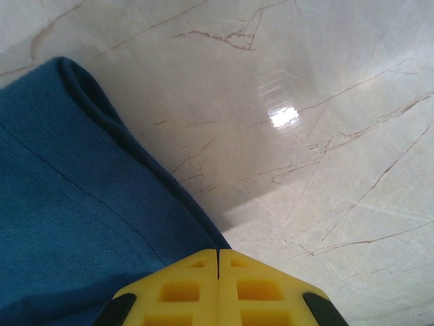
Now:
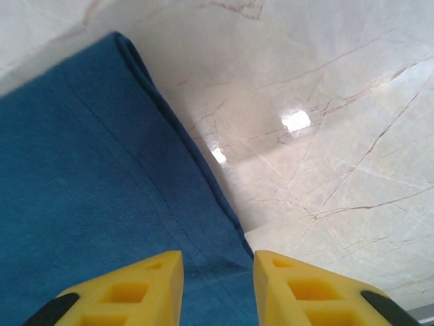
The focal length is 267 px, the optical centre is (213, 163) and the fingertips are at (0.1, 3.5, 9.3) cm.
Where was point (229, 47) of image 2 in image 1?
[215, 81]
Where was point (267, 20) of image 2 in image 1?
[260, 51]
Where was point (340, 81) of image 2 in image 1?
[343, 117]
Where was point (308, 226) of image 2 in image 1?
[304, 262]
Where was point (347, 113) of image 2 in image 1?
[350, 149]
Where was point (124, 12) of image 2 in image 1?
[81, 42]
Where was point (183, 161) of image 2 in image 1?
[160, 199]
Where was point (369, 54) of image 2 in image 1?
[378, 87]
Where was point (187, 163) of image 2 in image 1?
[166, 200]
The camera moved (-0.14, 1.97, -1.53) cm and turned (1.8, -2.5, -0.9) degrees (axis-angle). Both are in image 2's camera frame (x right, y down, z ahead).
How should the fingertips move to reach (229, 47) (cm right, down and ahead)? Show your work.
In image 1: (215, 81)
Lens distortion: small
Corrected for the turn = (215, 81) rotated by (-1.8, 2.5, 0.9) degrees = (228, 90)
Shift in y = 90 - 47 = 43 px
Pixels from centre = 90 - 163 = -73 px
Depth = (focal length × move down - pixels from centre × move ahead) / shift = (267 × 1.97 - (-73) × (-1.53)) / 43 = (525.99 - 111.69) / 43 = 414.3 / 43 = 9.6 cm
Right of the camera = (x - centre x) × depth / focal length = (229 - 213) × 9.6 / 267 = 0.6 cm
Down from the camera = (y - centre y) × depth / focal length = (47 - 163) × 9.6 / 267 = -4.2 cm
Offset = (right, down, depth) - fingertips = (0.6, -4.2, 9.6) - (0.1, 3.5, 9.3) = (0.5, -7.7, 0.3) cm
Would the fingertips close on that exact spot? no
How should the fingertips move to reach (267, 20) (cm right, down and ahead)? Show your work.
In image 1: (260, 51)
Lens distortion: small
Corrected for the turn = (260, 51) rotated by (-1.8, 2.5, 0.9) degrees = (273, 61)
Shift in y = 61 - 20 = 41 px
Pixels from centre = 61 - 163 = -102 px
Depth = (focal length × move down - pixels from centre × move ahead) / shift = (267 × 1.97 - (-102) × (-1.53)) / 41 = (525.99 - 156.06) / 41 = 369.93 / 41 = 9.0 cm
Right of the camera = (x - centre x) × depth / focal length = (267 - 213) × 9.0 / 267 = 1.8 cm
Down from the camera = (y - centre y) × depth / focal length = (20 - 163) × 9.0 / 267 = -4.8 cm
Offset = (right, down, depth) - fingertips = (1.8, -4.8, 9.0) - (0.1, 3.5, 9.3) = (1.7, -8.3, -0.3) cm
Would the fingertips close on that exact spot? no
